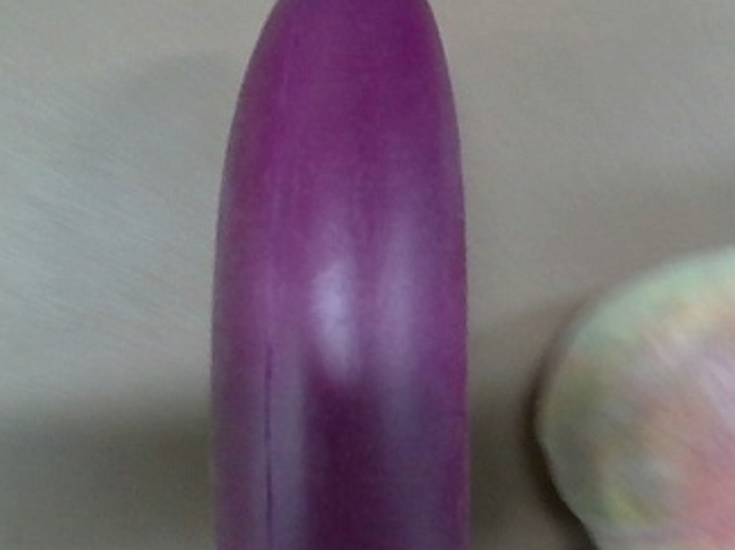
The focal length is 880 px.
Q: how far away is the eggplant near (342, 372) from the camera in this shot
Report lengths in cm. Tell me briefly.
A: Close to 10.5 cm.
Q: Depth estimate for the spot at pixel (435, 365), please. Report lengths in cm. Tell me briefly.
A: Depth: 11.0 cm.
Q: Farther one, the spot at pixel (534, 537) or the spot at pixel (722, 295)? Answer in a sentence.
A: I think the spot at pixel (534, 537).
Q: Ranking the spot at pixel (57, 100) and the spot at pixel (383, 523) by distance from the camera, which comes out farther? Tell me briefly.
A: The spot at pixel (57, 100).
